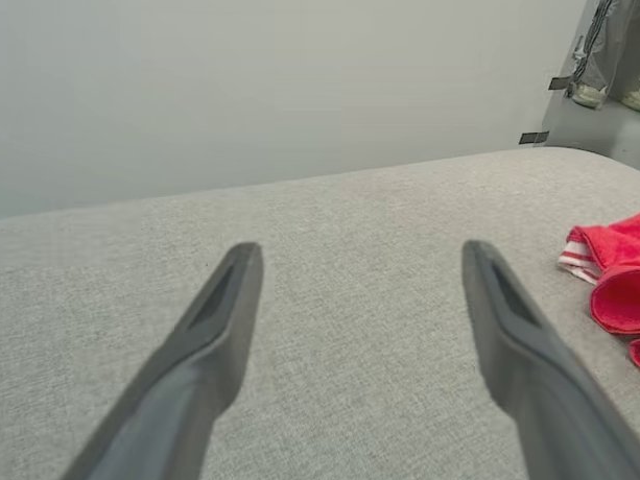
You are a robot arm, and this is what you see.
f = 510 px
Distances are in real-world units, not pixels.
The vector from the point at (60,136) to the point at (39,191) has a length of 0.068 m.
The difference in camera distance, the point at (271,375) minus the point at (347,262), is -0.082 m.
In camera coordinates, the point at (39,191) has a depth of 0.550 m.
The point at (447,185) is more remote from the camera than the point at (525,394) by 0.377 m.
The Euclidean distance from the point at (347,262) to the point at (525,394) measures 0.243 m.
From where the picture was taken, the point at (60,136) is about 0.527 m away.
